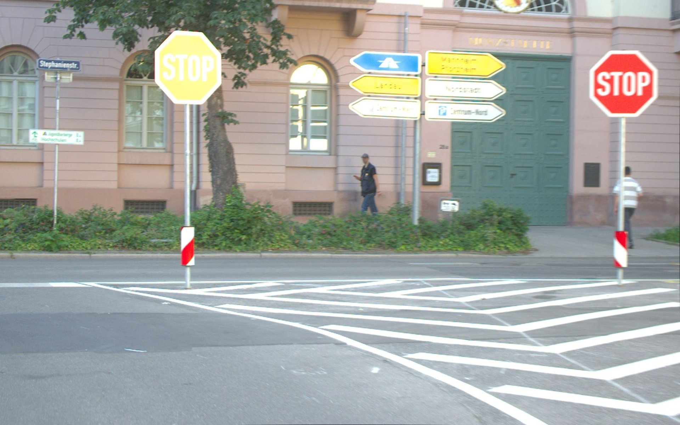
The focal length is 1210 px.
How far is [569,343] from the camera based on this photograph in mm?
10911

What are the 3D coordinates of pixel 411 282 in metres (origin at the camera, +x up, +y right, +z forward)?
(-1.00, 1.00, 16.36)

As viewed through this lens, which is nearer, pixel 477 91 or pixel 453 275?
pixel 453 275

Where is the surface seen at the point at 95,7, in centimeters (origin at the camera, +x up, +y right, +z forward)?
(389, -473, 2370)

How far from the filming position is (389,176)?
29.2m

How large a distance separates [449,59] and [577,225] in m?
8.47

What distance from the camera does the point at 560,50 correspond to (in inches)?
1263

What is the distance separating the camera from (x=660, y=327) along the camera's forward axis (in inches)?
473

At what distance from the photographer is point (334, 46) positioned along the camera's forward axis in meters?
29.8

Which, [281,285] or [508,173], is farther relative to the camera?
[508,173]

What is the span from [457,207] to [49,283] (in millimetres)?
14779

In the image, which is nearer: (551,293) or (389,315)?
(389,315)

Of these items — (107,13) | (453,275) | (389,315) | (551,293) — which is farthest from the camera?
(107,13)

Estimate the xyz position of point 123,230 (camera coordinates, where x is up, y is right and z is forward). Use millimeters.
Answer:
(-435, -4287, 24239)

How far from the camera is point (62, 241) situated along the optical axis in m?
22.6

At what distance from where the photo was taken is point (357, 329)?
11.6m

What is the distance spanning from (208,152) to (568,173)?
31.8 feet

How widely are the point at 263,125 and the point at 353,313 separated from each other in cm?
1698

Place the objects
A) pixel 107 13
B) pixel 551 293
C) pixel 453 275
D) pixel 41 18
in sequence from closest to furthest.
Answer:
1. pixel 551 293
2. pixel 453 275
3. pixel 107 13
4. pixel 41 18

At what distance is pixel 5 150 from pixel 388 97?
367 inches

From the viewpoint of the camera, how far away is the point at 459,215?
102ft

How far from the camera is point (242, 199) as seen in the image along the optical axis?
947 inches

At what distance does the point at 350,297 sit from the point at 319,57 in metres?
16.3
